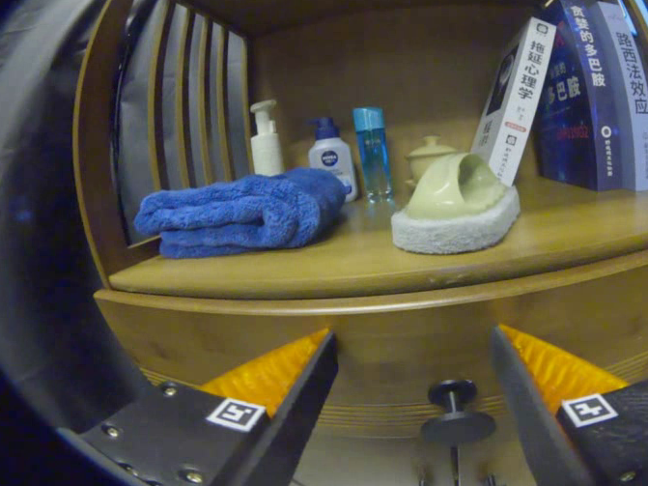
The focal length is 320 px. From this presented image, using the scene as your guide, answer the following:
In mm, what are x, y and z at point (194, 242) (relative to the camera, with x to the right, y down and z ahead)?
(-114, 2, 260)

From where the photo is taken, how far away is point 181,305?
0.624 ft

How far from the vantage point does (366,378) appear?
0.161 meters

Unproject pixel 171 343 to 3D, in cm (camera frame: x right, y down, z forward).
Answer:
(-11.8, 8.4, 20.4)

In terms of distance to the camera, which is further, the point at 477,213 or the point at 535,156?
the point at 535,156

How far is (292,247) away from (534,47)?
0.347 metres

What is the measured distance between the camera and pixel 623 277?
0.107 meters

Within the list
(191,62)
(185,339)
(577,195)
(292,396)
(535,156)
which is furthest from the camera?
(535,156)

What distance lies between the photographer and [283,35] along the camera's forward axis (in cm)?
45.3

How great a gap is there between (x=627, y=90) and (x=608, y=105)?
0.106ft

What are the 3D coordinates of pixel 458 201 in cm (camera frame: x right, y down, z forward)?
(7.9, -2.8, 17.3)

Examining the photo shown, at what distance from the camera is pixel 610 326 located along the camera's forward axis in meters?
0.116

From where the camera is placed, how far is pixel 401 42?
40.8 cm

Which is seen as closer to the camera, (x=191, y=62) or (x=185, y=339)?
(x=185, y=339)

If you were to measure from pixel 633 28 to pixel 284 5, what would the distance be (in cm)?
48.7

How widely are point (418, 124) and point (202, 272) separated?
0.405m

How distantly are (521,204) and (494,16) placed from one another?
0.418m

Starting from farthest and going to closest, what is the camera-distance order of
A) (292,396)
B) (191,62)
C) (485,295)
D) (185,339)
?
(191,62), (185,339), (485,295), (292,396)

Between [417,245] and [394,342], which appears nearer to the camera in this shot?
[394,342]

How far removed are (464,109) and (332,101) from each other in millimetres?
216

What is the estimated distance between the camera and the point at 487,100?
0.404 m

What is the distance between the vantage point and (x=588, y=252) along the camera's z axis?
0.127 metres

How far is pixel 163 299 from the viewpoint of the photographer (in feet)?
0.674
